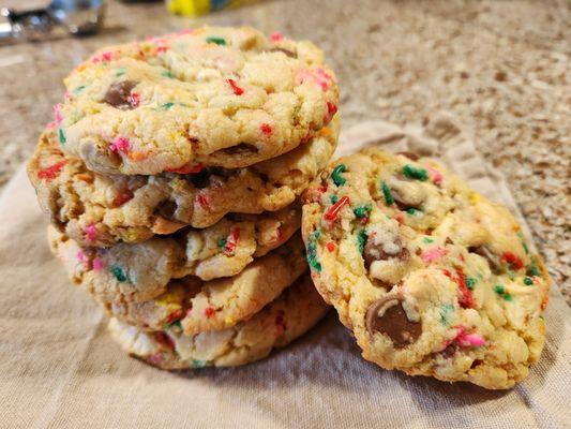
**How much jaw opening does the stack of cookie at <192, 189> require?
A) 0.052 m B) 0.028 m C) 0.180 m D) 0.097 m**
D

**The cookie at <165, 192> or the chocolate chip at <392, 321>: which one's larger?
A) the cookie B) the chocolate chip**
A

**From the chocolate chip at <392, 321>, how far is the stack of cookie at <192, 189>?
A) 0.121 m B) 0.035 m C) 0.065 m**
C

